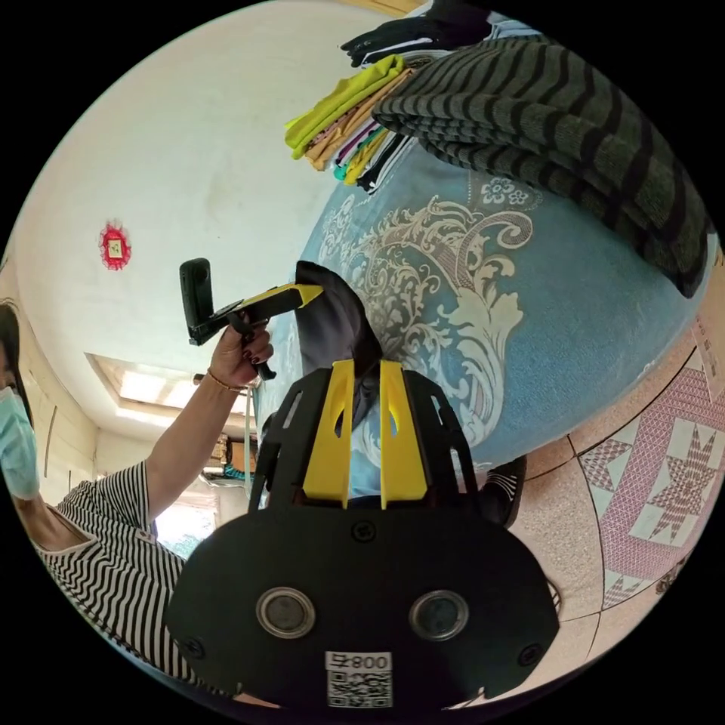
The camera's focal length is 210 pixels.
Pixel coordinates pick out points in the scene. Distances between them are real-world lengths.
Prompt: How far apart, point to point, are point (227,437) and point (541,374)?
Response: The distance is about 3.848 m.

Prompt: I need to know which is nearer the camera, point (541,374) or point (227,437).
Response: Point (541,374).

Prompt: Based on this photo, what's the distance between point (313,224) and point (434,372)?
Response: About 1.184 m, straight-line.

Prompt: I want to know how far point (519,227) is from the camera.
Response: 0.156 m or so.

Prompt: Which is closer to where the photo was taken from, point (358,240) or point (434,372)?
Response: Pretty sure it's point (434,372).

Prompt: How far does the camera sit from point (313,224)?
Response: 1.015 m from the camera.

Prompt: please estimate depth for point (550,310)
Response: Estimated at 0.134 m.

